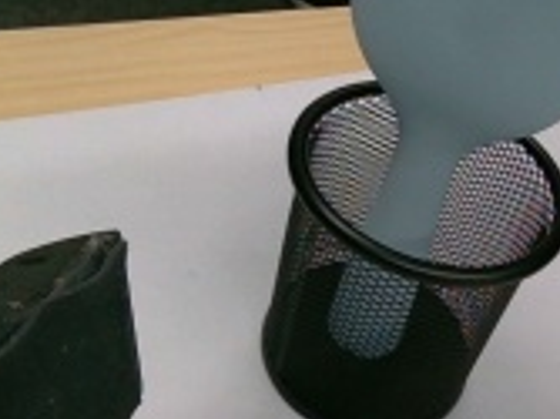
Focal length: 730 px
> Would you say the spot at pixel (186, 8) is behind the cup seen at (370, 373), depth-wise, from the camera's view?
yes
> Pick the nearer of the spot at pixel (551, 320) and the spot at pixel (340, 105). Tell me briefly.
That would be the spot at pixel (340, 105).
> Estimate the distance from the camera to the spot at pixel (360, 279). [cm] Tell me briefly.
The camera is 20.5 centimetres from the spot at pixel (360, 279).
